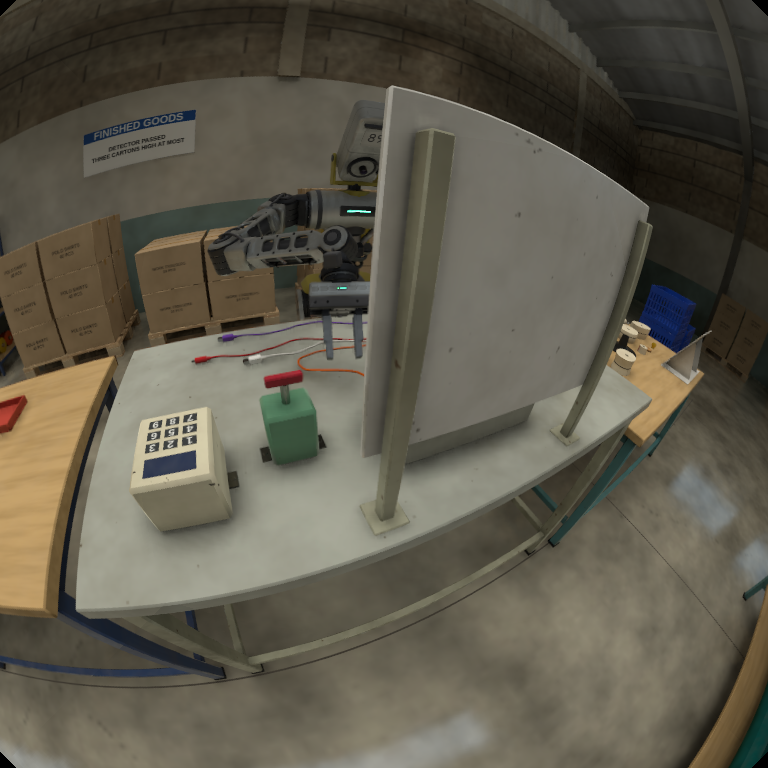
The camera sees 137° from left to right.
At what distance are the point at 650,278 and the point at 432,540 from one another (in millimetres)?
8225

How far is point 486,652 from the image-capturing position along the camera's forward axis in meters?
0.81

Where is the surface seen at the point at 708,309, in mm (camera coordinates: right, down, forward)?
(7149, -1641, 4314)

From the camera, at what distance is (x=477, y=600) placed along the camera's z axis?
98.8 cm

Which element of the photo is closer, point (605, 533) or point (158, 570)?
point (158, 570)

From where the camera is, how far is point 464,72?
8.919 feet

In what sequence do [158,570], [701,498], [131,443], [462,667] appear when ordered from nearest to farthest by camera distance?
[158,570] → [131,443] → [462,667] → [701,498]

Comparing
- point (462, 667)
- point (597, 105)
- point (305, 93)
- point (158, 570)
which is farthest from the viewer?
point (597, 105)

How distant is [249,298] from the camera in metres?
2.48

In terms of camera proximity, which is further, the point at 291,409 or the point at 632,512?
the point at 632,512

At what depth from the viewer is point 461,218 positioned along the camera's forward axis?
214 millimetres

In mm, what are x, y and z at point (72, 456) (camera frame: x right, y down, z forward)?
(-550, 128, 364)

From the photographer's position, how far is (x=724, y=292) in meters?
3.78

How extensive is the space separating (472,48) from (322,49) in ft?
6.95

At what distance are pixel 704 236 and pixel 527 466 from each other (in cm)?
830.5

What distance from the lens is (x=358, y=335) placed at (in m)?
0.54

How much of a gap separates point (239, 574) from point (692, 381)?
79.46 inches

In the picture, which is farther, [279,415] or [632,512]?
[632,512]

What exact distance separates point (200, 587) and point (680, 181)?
9192mm

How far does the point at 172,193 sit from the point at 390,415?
3657 millimetres

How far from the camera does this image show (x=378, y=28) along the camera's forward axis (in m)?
2.05

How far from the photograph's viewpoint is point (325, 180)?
10.089ft

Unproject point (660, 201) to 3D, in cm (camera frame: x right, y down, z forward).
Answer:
(647.7, -427.5, 461.7)
